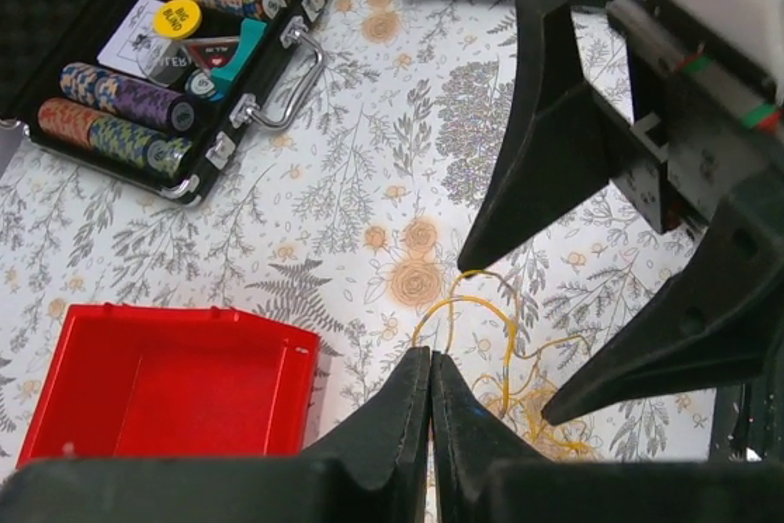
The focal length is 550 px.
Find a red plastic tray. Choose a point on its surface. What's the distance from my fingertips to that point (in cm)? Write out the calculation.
Where the fingertips would meet: pixel (430, 364), depth ≈ 14.9 cm
Red plastic tray: pixel (145, 383), depth ≈ 45.8 cm
Ahead = object depth - fingertip depth = 45.8 - 14.9 = 30.9 cm
Right of the fingertips ≈ -24.2 cm
Down from the fingertips ≈ 5.4 cm
Straight-line distance = sqrt(ahead^2 + right^2 + down^2) = sqrt(30.9^2 + (-24.2)^2 + 5.4^2) = 39.6 cm
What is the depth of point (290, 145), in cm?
51.9
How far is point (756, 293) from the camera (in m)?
0.133
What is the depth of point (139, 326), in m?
0.408
